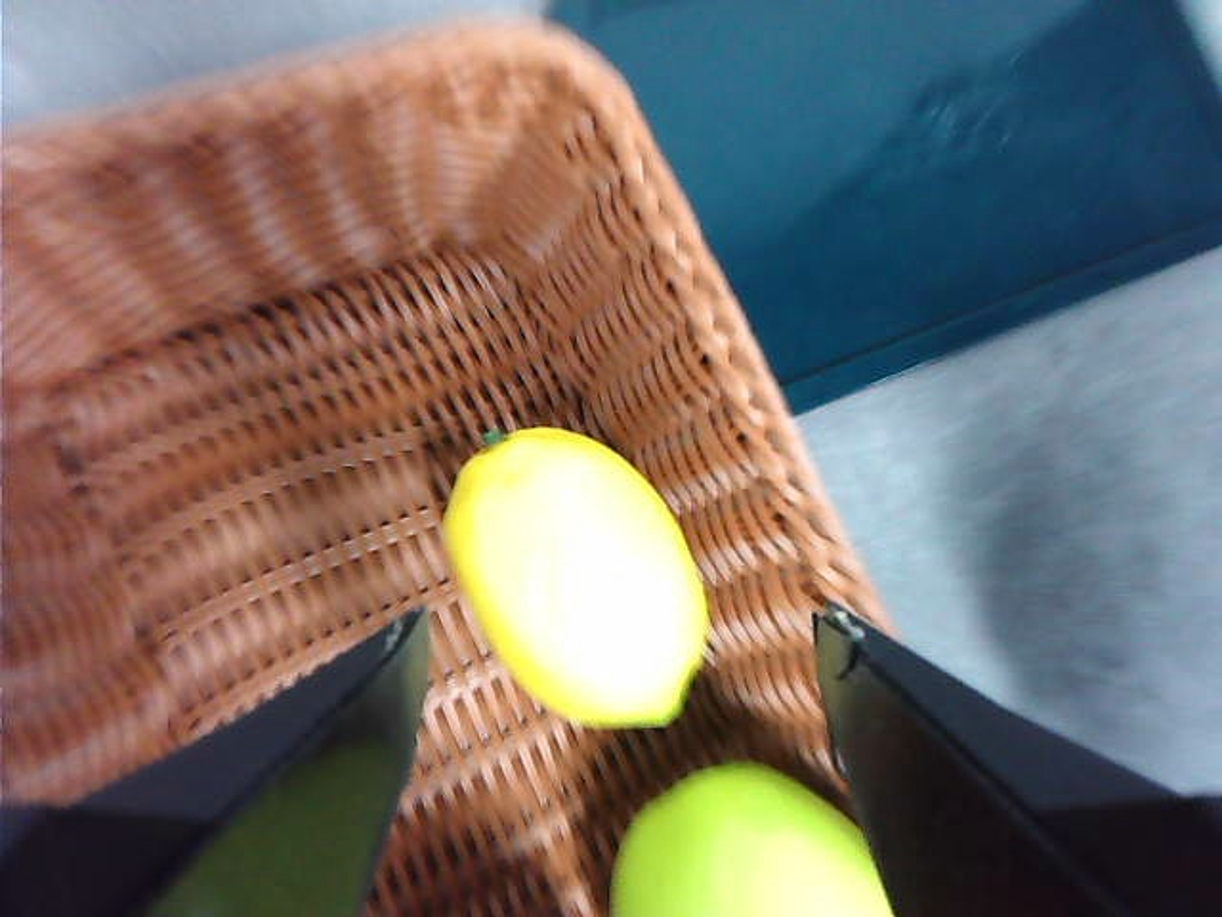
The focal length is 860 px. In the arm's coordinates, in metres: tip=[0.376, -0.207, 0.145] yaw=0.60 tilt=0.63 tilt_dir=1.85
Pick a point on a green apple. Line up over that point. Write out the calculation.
Green apple: at (745, 841)
Going straight down, the gripper lands at: (559, 646)
Error right in the image ≈ 0.039 m
Error up in the image ≈ -0.042 m
Image right, in the arm's axes = (cos(yaw), sin(yaw)) = (cos(0.60), sin(0.60)) = (0.825, 0.565)
Image up, in the arm's axes = (-sin(yaw), cos(yaw)) = (-0.565, 0.825)
Move = error right * image right + error up * image up = 0.039 * (0.825, 0.565) + (-0.042) * (-0.565, 0.825) = (0.056, -0.013) m
Target = tip + move = (0.376, -0.207) + (0.056, -0.013) = (0.432, -0.220) m
Distance to move = sqrt(0.056^2 + (-0.013)^2) = 0.057 m
Lined up before the move (within 0.02 m)? 0.057 >= 0.02, so no
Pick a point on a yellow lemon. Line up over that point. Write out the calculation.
Yellow lemon: at (575, 575)
Going straight down, the gripper lands at: (559, 646)
Error right in the image ≈ 0.003 m
Error up in the image ≈ 0.015 m
Image right, in the arm's axes = (cos(yaw), sin(yaw)) = (cos(0.60), sin(0.60)) = (0.825, 0.565)
Image up, in the arm's axes = (-sin(yaw), cos(yaw)) = (-0.565, 0.825)
Move = error right * image right + error up * image up = 0.003 * (0.825, 0.565) + 0.015 * (-0.565, 0.825) = (-0.006, 0.014) m
Target = tip + move = (0.376, -0.207) + (-0.006, 0.014) = (0.370, -0.193) m
Distance to move = sqrt((-0.006)^2 + 0.014^2) = 0.015 m
Lined up before the move (within 0.02 m)? 0.015 < 0.02, so yes
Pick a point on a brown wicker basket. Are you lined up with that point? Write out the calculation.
Brown wicker basket: at (289, 344)
Going straight down, the gripper lands at: (559, 646)
Error right in the image ≈ -0.071 m
Error up in the image ≈ 0.085 m
Image right, in the arm's axes = (cos(yaw), sin(yaw)) = (cos(0.60), sin(0.60)) = (0.825, 0.565)
Image up, in the arm's axes = (-sin(yaw), cos(yaw)) = (-0.565, 0.825)
Move = error right * image right + error up * image up = -0.071 * (0.825, 0.565) + 0.085 * (-0.565, 0.825) = (-0.107, 0.030) m
Target = tip + move = (0.376, -0.207) + (-0.107, 0.030) = (0.269, -0.177) m
Distance to move = sqrt((-0.107)^2 + 0.030^2) = 0.111 m
Lined up (within 0.02 m)? 0.111 >= 0.02, so no
